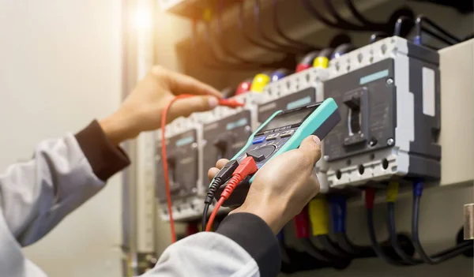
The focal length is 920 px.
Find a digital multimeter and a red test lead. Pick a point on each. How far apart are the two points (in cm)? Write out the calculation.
Digital multimeter: at (283, 139), depth ≈ 96.9 cm
Red test lead: at (232, 184), depth ≈ 89.4 cm
Gap in the image plane ≈ 6.9 cm
Depth gap = 96.9 − 89.4 = 7.5 cm
Straight-line distance = √(gap in the image plane² + depth gap²) = √(6.9² + 7.5²) = 10.2 cm
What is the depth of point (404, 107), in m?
1.09
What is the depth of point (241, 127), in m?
1.31
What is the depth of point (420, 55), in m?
1.13
